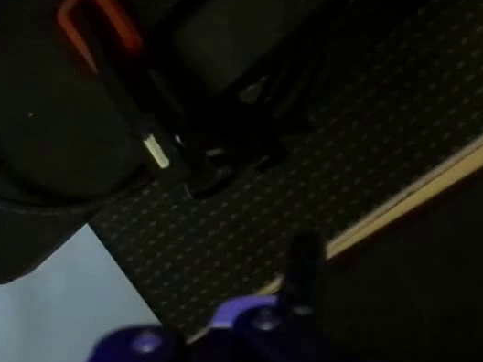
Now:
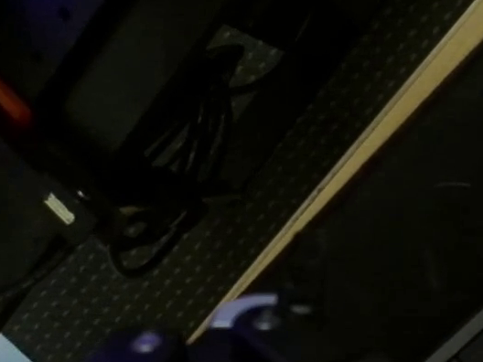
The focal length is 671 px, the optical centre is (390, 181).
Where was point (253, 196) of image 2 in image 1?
[318, 109]
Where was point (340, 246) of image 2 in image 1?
[416, 252]
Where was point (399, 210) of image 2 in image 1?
[482, 233]
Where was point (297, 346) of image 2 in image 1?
on the gripper
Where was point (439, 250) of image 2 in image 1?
out of view
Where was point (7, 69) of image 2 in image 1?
out of view
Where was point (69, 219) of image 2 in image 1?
[163, 164]
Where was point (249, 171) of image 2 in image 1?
[319, 84]
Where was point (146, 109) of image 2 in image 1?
[253, 62]
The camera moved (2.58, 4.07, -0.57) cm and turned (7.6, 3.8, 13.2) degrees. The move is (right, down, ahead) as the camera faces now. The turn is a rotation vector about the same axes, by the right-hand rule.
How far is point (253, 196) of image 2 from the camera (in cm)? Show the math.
In image 1: (318, 109)
Lens distortion: small
Without the rotation = (318, 109) rotated by (-7.6, -3.8, -13.2) degrees = (269, 221)
Shift in y = 221 - 196 = 25 px
Pixels from centre = 221 - 181 = 40 px
Depth = (focal length * move down - pixels from centre * move ahead) / shift = (671 * 4.07 - 40 * (-0.57)) / 25 = (2730.97 - (-22.8)) / 25 = 2753.77 / 25 = 110.2 cm
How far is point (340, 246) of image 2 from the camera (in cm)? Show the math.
In image 1: (416, 252)
Lens distortion: small
Without the rotation = (416, 252) rotated by (-7.6, -3.8, -13.2) degrees = (398, 340)
Shift in y = 340 - 246 = 94 px
Pixels from centre = 340 - 181 = 159 px
Depth = (focal length * move down - pixels from centre * move ahead) / shift = (671 * 4.07 - 159 * (-0.57)) / 94 = (2730.97 - (-90.63)) / 94 = 2821.6 / 94 = 30.0 cm
